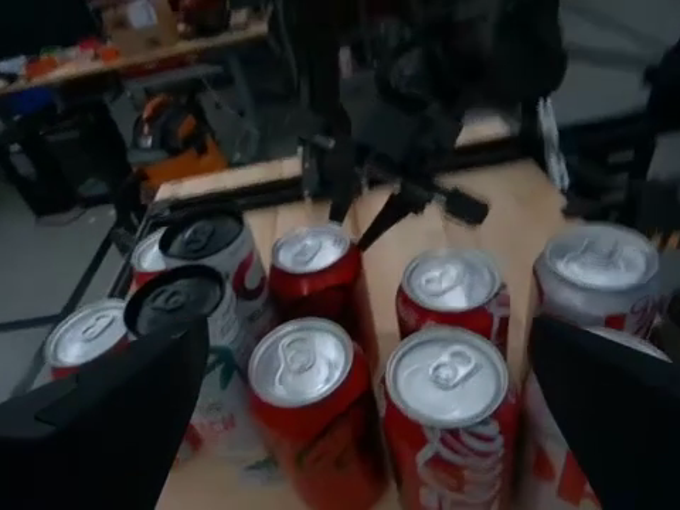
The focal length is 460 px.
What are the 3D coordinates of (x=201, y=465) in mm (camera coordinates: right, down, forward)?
(-102, 155, 334)

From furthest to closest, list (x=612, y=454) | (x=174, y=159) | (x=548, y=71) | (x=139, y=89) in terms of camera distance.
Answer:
(x=139, y=89) > (x=174, y=159) > (x=548, y=71) > (x=612, y=454)

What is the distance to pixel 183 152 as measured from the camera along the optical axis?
88.63 inches

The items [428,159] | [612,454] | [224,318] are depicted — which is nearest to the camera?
[612,454]

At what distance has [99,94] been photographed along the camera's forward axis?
3046 millimetres

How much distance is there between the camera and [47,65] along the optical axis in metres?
2.637

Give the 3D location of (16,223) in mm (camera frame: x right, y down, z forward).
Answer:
(-2112, -208, 2926)

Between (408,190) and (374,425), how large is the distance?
19.3 cm

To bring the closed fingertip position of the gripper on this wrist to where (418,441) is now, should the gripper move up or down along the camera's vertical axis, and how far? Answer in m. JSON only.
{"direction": "down", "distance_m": 0.060}

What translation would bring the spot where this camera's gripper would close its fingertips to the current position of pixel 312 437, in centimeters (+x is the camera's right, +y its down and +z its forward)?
(-2.1, 6.5, 10.4)

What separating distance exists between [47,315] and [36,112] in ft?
5.037

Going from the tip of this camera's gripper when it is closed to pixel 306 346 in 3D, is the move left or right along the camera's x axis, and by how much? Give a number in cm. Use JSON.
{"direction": "left", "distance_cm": 2.5}

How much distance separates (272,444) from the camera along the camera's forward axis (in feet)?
0.739

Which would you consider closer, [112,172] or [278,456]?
[278,456]

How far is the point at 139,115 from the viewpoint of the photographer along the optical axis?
232.1 centimetres

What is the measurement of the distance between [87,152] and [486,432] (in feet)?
9.796

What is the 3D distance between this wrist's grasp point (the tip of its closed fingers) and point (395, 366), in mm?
111

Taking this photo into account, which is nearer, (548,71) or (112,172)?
(548,71)

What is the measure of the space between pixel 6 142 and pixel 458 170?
111.63 inches

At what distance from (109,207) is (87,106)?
62.8cm

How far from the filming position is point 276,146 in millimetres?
2917

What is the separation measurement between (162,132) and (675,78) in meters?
2.078

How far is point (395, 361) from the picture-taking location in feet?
0.709

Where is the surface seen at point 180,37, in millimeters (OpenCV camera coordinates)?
(-893, -1218, 2545)

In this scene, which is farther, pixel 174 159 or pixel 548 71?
pixel 174 159

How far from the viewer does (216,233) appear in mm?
276

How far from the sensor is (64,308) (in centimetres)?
212.6
